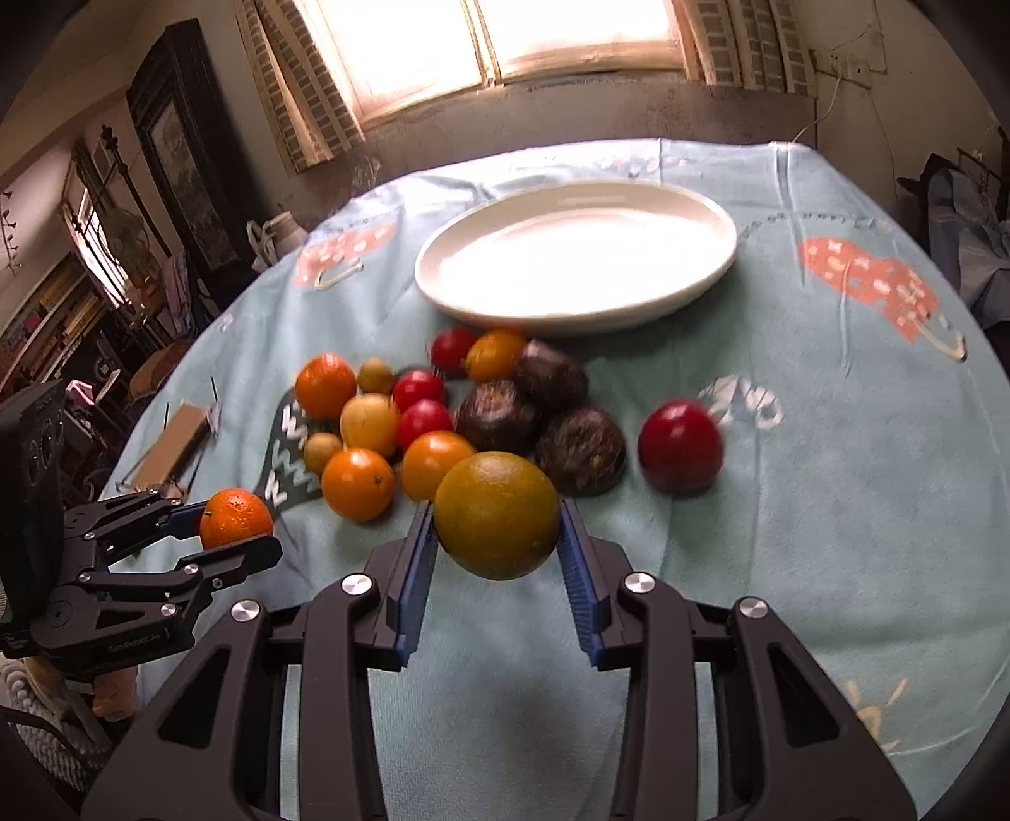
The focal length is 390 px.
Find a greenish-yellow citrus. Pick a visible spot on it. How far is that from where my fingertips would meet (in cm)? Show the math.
Where the fingertips would meet: pixel (503, 519), depth ≈ 12.9 cm
Greenish-yellow citrus: pixel (497, 515), depth ≈ 10.3 cm
Forward = object depth - fingertip depth = 10.3 - 12.9 = -2.6 cm
Right of the fingertips ≈ -0.2 cm
Down from the fingertips ≈ -0.9 cm
Total distance = sqrt(forward^2 + right^2 + down^2) = sqrt((-2.6)^2 + (-0.2)^2 + (-0.9)^2) = 2.8 cm
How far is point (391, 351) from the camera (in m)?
0.284
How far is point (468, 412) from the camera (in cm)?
19.3
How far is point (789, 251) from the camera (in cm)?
22.6
